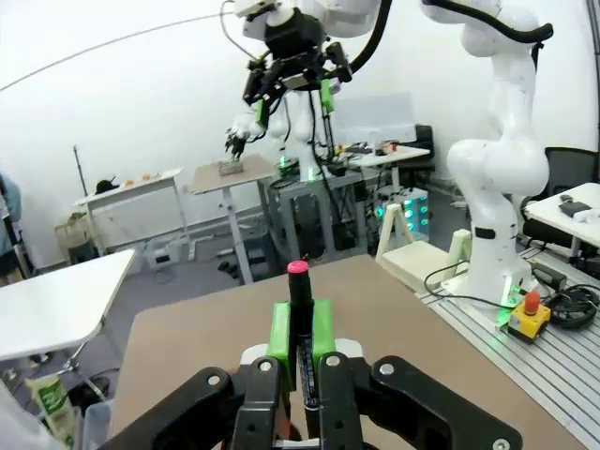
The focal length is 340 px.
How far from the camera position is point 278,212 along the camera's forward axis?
2.97 m

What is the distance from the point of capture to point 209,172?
2.69m

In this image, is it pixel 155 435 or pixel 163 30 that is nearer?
pixel 155 435

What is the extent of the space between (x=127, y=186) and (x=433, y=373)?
10.980ft

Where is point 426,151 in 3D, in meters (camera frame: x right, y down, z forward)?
(1.000, -0.643, 2.584)

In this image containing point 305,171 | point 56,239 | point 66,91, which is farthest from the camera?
point 56,239

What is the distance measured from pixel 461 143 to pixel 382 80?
3951 mm

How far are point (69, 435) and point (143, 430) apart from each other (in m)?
1.79

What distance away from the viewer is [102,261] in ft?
3.76

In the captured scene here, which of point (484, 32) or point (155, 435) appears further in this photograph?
point (484, 32)

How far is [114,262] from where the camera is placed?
1.10 metres

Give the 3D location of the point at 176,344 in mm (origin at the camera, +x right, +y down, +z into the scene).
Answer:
(-249, 225, 619)

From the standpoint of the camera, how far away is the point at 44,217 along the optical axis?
3.45m

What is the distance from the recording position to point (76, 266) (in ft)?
3.73

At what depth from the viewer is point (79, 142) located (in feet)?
11.08

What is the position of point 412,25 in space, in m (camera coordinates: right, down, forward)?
(1.275, -2.386, 3.320)

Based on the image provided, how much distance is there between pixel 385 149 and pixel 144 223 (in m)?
3.01

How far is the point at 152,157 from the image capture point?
3.74 meters

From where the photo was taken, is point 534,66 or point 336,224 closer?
point 534,66

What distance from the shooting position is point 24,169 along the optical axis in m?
3.20

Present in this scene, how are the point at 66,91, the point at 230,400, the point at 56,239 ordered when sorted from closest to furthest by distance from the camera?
the point at 230,400 < the point at 66,91 < the point at 56,239

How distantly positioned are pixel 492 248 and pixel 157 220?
13.123 feet

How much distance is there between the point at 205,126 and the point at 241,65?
2.849ft
